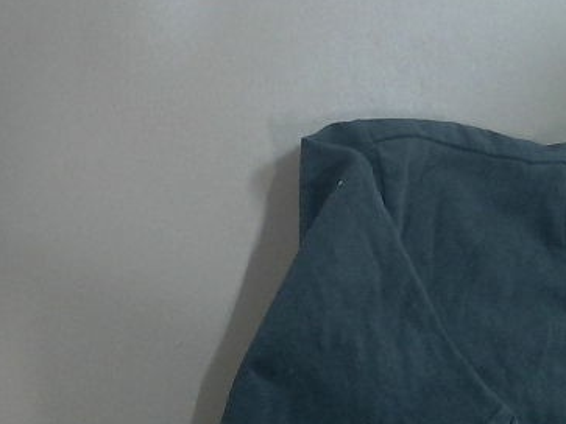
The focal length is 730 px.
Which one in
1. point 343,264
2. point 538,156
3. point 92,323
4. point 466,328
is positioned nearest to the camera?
point 92,323

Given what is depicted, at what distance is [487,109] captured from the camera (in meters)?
0.397

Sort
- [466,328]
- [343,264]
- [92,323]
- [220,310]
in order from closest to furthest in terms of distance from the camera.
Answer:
1. [92,323]
2. [220,310]
3. [343,264]
4. [466,328]

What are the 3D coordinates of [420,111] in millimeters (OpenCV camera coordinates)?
(69, -51, 378)

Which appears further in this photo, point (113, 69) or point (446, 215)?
point (446, 215)

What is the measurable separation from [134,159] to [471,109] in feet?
0.607

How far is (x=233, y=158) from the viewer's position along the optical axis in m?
0.327

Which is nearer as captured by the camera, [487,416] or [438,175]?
[487,416]

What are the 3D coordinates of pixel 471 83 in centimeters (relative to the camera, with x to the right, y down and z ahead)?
(9.9, -6.8, 39.7)

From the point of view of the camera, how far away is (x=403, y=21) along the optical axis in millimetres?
390

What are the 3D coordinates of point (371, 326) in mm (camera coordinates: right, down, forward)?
(40, 51, 327)

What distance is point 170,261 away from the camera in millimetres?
301

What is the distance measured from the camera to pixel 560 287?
382mm

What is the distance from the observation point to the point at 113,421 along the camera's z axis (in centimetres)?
27.3

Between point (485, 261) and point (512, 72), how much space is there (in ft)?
0.369

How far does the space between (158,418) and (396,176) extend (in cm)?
15.6

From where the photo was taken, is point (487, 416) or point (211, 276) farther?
point (487, 416)

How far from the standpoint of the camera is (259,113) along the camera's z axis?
33.9cm

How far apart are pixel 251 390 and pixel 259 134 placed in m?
0.116

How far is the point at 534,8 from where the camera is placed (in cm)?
43.2

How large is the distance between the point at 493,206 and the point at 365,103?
84 millimetres

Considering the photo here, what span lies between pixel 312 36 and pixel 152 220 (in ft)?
0.422

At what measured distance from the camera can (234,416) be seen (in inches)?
11.34
